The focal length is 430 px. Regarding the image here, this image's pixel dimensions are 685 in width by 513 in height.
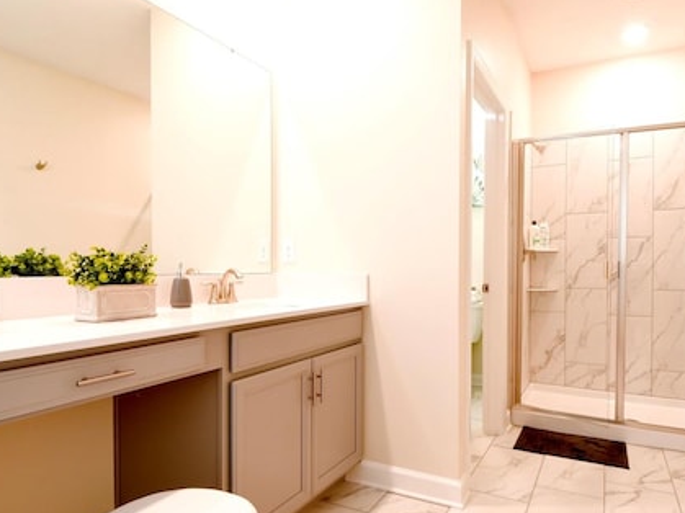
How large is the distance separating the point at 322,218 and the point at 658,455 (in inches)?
92.4

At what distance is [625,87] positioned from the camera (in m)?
3.26

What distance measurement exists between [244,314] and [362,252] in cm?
76

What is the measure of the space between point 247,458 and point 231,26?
195 cm

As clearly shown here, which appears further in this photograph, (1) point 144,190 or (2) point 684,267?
(2) point 684,267

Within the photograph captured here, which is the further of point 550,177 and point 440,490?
point 550,177

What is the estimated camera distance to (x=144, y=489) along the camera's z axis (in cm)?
162

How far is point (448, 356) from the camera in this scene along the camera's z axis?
1902 mm

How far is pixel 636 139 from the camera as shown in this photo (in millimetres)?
3103

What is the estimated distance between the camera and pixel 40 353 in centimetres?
99

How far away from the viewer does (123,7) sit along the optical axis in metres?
1.77

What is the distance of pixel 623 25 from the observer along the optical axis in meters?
2.81

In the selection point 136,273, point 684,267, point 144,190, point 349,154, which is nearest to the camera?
point 136,273

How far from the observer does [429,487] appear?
1.94 meters

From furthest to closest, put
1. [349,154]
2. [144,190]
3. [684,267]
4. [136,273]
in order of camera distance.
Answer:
[684,267]
[349,154]
[144,190]
[136,273]

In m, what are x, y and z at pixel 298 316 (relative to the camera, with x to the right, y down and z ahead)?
(-0.15, 0.22, 1.66)

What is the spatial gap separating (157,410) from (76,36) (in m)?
1.33

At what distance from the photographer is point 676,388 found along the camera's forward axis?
2.97 metres

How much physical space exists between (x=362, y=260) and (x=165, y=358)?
1.07m

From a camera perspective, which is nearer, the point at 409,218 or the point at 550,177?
the point at 409,218

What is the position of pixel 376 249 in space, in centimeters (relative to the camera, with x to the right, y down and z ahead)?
(18, -4, 207)

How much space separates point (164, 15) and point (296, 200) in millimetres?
966

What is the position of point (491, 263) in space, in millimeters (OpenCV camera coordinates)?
(968, 46, 2670)
